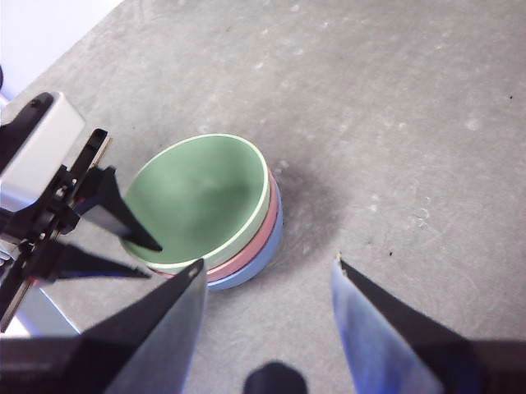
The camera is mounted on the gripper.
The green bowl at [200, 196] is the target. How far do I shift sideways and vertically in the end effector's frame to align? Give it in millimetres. 78 mm left; 81 mm down.
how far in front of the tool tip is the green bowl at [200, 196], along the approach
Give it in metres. About 0.277 m.
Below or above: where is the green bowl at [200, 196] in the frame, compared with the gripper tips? Above.
